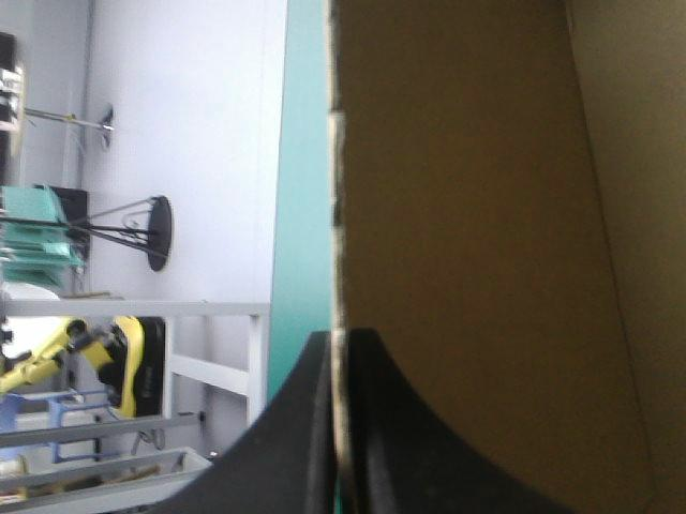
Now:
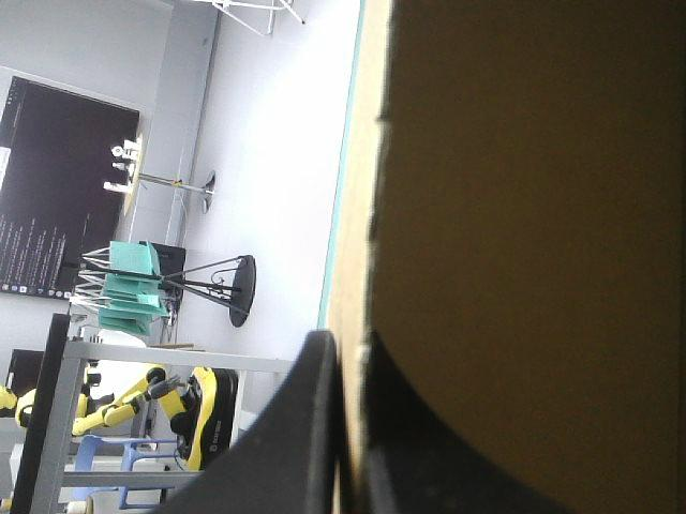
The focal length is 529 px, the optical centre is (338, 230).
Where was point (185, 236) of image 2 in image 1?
[85, 176]
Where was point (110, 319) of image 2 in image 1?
[16, 272]
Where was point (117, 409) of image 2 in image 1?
[39, 366]
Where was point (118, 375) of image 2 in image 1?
[33, 330]
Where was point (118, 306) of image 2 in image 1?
[23, 258]
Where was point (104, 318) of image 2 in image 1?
[9, 271]
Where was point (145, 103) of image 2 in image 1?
[19, 26]
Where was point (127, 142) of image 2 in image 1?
[5, 73]
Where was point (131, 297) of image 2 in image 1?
[35, 246]
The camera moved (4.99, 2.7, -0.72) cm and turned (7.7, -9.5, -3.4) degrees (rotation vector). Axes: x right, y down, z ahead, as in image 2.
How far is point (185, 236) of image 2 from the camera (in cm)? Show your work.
Same point in image 1: (85, 176)
Lens distortion: small
With the camera's turn undone = (85, 176) rotated by (-7.7, 9.5, 3.4) degrees = (188, 237)
Parallax in x = 188 - 185 = 3 px, too small to triangulate
Depth by eye ≈ 422.6 cm
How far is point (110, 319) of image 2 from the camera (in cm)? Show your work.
Same point in image 1: (16, 272)
Lens distortion: small
With the camera's turn undone = (16, 272) rotated by (-7.7, 9.5, 3.4) degrees = (118, 323)
Parallax in x = 118 - 110 = 8 px, too small to triangulate
Depth by eye ≈ 290.9 cm
